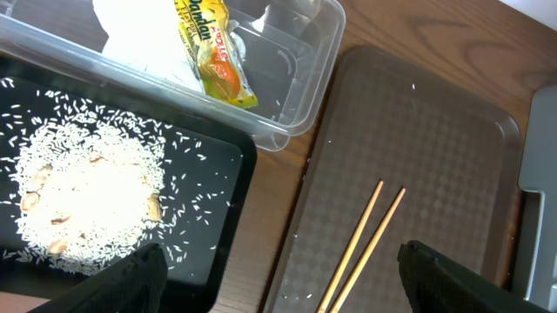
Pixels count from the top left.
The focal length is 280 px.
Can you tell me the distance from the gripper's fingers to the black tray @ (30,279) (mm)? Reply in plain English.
It's 297 mm.

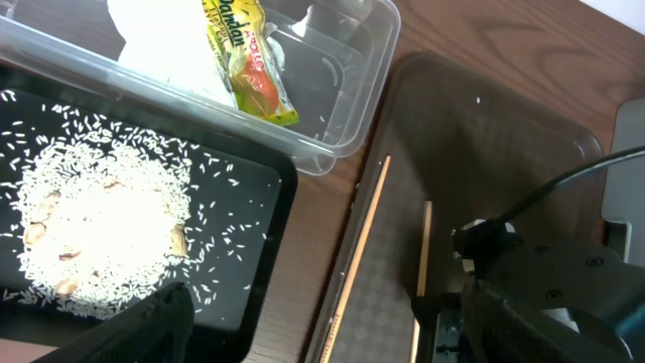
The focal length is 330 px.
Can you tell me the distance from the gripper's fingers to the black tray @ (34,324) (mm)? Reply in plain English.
It's 297 mm.

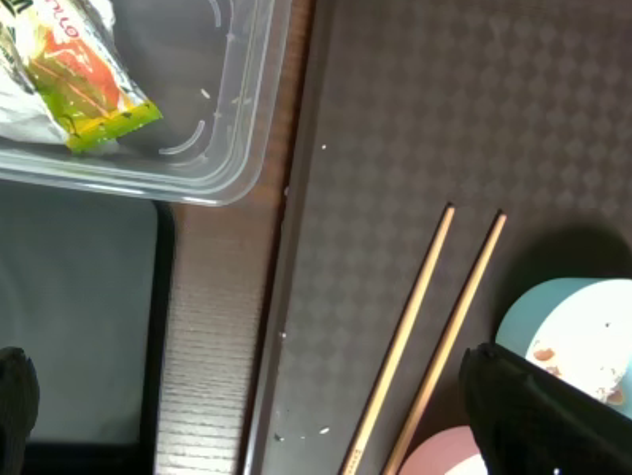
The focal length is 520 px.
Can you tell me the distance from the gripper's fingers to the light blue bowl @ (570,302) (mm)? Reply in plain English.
It's 322 mm.

